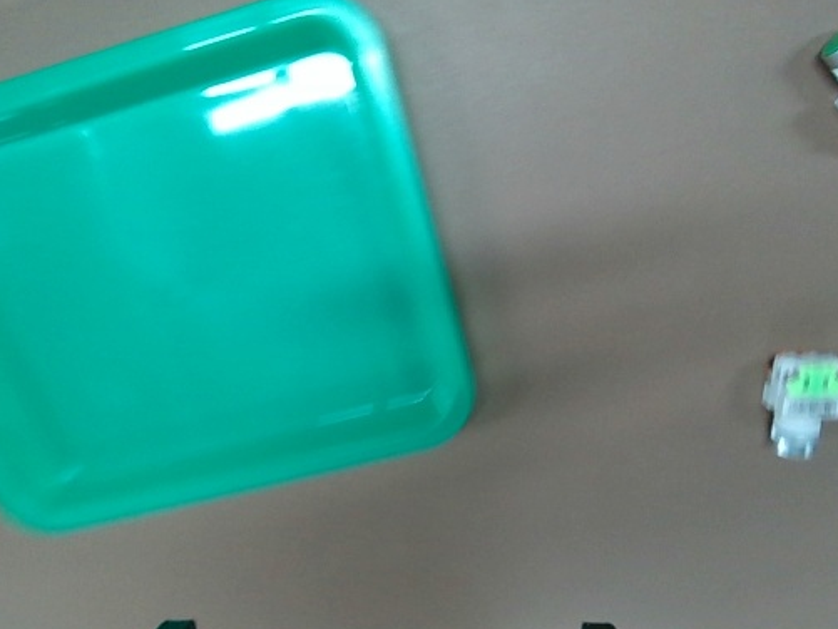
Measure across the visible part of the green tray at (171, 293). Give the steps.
Real size: about 26.4 cm
Opposite edges: (105, 51), (222, 492)
Size in pixels = sqrt((222 - 105)^2 + (492 - 51)^2) = 456 px
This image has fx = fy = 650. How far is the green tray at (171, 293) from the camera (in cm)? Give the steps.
Distance from the camera = focal length * real size / size in pixels = 650 * 26.4 / 456 = 37.6 cm
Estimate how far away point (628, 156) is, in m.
0.38
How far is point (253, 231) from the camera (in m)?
0.40
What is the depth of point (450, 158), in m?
0.38
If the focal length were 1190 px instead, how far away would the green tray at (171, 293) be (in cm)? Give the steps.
Distance from the camera = focal length * real size / size in pixels = 1190 * 26.4 / 456 = 68.9 cm
